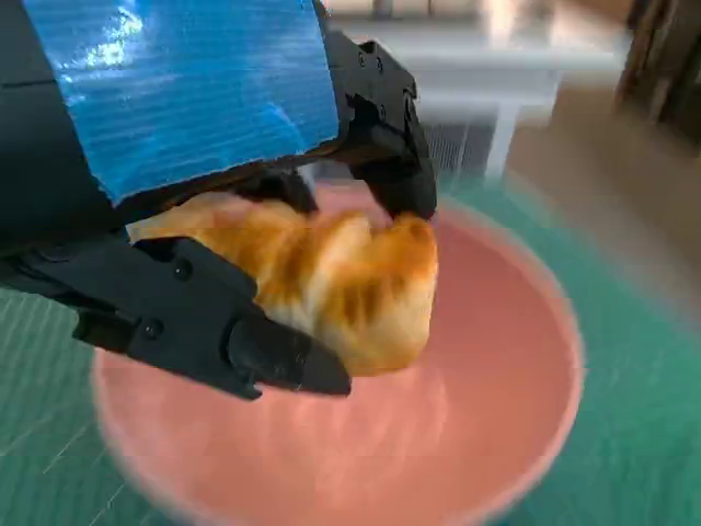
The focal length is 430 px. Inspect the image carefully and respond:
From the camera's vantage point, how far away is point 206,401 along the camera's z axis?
21.7 centimetres

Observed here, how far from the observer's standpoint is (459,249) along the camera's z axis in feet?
0.909

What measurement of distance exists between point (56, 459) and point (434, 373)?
216mm

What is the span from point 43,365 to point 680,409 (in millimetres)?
409

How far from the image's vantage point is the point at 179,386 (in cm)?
20.9

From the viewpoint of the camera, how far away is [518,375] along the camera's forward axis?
22.8 centimetres

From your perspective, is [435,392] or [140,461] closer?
[140,461]

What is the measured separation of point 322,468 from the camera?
21.7 centimetres

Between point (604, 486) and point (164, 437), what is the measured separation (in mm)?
224

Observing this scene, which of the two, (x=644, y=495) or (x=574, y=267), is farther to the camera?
(x=574, y=267)

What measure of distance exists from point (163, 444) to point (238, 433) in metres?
0.048

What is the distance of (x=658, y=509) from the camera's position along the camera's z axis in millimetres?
219

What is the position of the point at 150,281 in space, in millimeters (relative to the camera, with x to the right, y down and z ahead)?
(-35, 3, 76)

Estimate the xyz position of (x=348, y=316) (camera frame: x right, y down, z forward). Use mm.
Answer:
(0, 15, 129)

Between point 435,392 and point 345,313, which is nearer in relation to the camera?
point 345,313

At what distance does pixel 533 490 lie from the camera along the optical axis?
22.5cm

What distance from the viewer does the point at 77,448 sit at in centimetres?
23.2

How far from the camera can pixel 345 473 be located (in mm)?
216

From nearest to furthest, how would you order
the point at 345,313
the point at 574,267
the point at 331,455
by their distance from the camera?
the point at 345,313 < the point at 331,455 < the point at 574,267

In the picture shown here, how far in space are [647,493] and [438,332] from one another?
0.449 ft

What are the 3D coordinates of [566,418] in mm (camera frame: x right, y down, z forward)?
(96, 67, 189)

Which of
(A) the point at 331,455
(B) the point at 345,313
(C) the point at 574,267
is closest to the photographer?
(B) the point at 345,313

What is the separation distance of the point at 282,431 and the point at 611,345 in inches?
9.53
